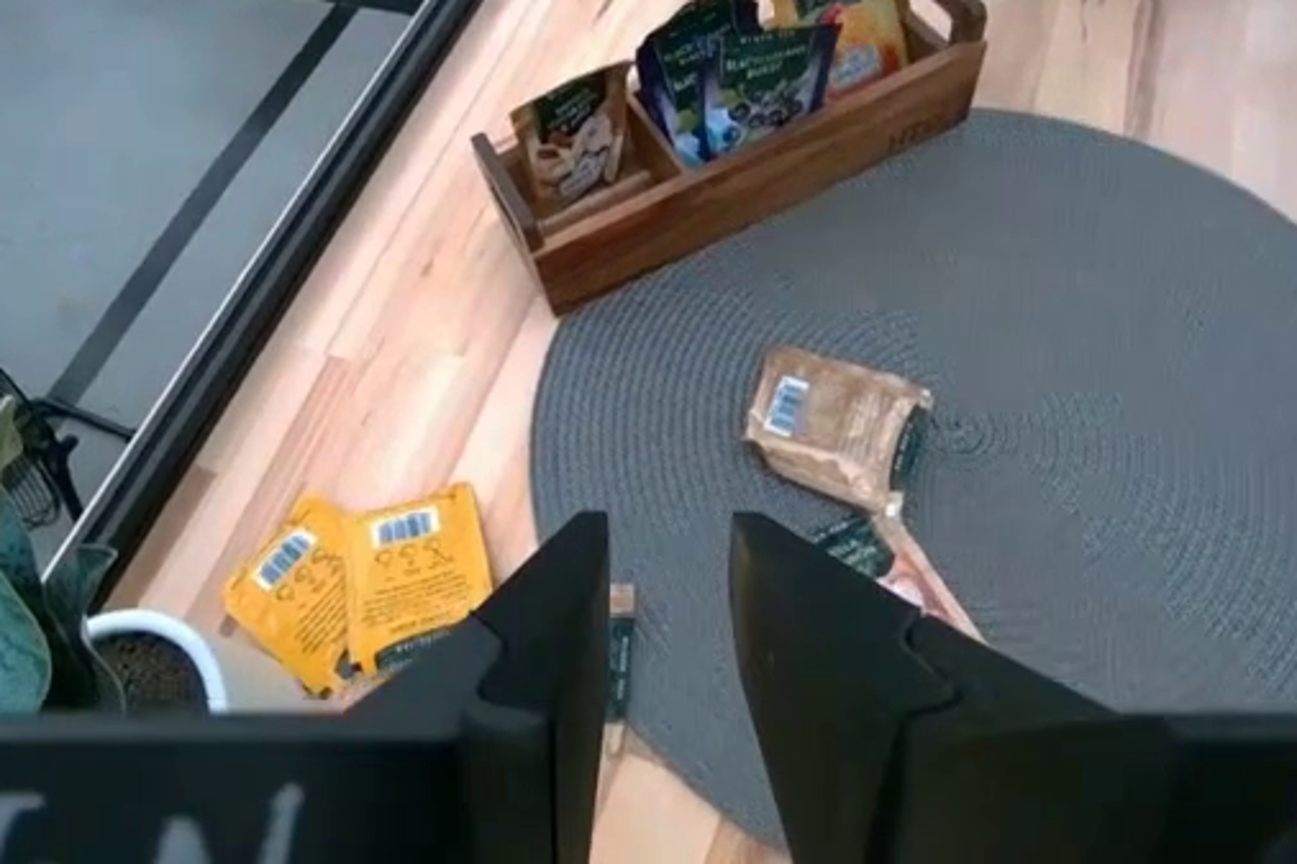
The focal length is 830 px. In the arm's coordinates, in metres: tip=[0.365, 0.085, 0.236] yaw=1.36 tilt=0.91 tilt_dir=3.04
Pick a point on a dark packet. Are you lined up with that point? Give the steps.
Dark packet: at (770, 67)
Where the gripper would land, going straight down: (718, 792)
Gap right in the picture ≈ 0.047 m
Gap up in the picture ≈ 0.278 m
Picture right, in the arm's axes = (cos(yaw), sin(yaw)) = (cos(1.36), sin(1.36)) = (0.209, 0.978)
Picture up, in the arm's axes = (-sin(yaw), cos(yaw)) = (-0.978, 0.209)
Move = gap right × picture right + gap up × picture up = 0.047 × (0.209, 0.978) + 0.278 × (-0.978, 0.209) = (-0.262, 0.104) m
New position = tip + move = (0.365, 0.085) + (-0.262, 0.104) = (0.103, 0.189) m
Length of the move = √((-0.262)² + 0.104²) = 0.282 m
Lined up (within 0.02 m)? 0.282 ≥ 0.02, so no
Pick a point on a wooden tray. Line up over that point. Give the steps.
Wooden tray: at (672, 208)
Where the gripper would land, going straight down: (718, 792)
Gap right in the picture ≈ -0.001 m
Gap up in the picture ≈ 0.244 m
Picture right, in the arm's axes = (cos(yaw), sin(yaw)) = (cos(1.36), sin(1.36)) = (0.209, 0.978)
Picture up, in the arm's axes = (-sin(yaw), cos(yaw)) = (-0.978, 0.209)
Move = gap right × picture right + gap up × picture up = -0.001 × (0.209, 0.978) + 0.244 × (-0.978, 0.209) = (-0.239, 0.050) m
New position = tip + move = (0.365, 0.085) + (-0.239, 0.050) = (0.126, 0.135) m
Length of the move = √((-0.239)² + 0.050²) = 0.244 m
Lined up before moving (within 0.02 m)? 0.244 ≥ 0.02, so no
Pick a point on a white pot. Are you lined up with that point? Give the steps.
White pot: at (119, 621)
Where the gripper would land, going straight down: (718, 792)
Gap right in the picture ≈ -0.210 m
Gap up in the picture ≈ 0.051 m
Picture right, in the arm's axes = (cos(yaw), sin(yaw)) = (cos(1.36), sin(1.36)) = (0.209, 0.978)
Picture up, in the arm's axes = (-sin(yaw), cos(yaw)) = (-0.978, 0.209)
Move = gap right × picture right + gap up × picture up = -0.210 × (0.209, 0.978) + 0.051 × (-0.978, 0.209) = (-0.094, -0.195) m
New position = tip + move = (0.365, 0.085) + (-0.094, -0.195) = (0.271, -0.110) m
Length of the move = √((-0.094)² + (-0.195)²) = 0.216 m
Lined up (within 0.02 m)? 0.216 ≥ 0.02, so no
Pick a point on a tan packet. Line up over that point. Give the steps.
Tan packet: at (836, 414)
Where the gripper would land, going straight down: (718, 792)
Gap right in the picture ≈ 0.064 m
Gap up in the picture ≈ 0.147 m
Picture right, in the arm's axes = (cos(yaw), sin(yaw)) = (cos(1.36), sin(1.36)) = (0.209, 0.978)
Picture up, in the arm's axes = (-sin(yaw), cos(yaw)) = (-0.978, 0.209)
Move = gap right × picture right + gap up × picture up = 0.064 × (0.209, 0.978) + 0.147 × (-0.978, 0.209) = (-0.130, 0.093) m
New position = tip + move = (0.365, 0.085) + (-0.130, 0.093) = (0.235, 0.178) m
Length of the move = √((-0.130)² + 0.093²) = 0.160 m
Lined up before moving (within 0.02 m)? 0.160 ≥ 0.02, so no
